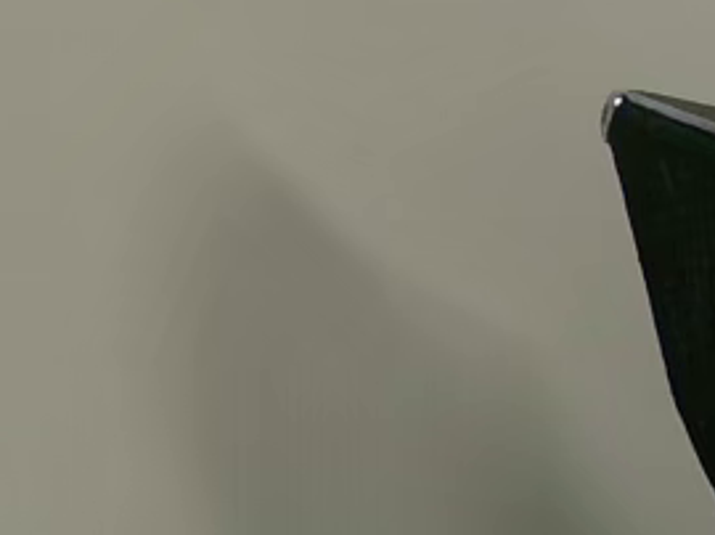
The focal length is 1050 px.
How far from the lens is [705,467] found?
0.09 metres

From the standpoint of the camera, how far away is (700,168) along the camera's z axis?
0.09m

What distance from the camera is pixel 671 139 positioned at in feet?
0.30

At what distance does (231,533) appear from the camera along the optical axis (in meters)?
0.13

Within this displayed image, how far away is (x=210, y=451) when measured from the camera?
135 millimetres

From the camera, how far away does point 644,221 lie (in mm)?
99
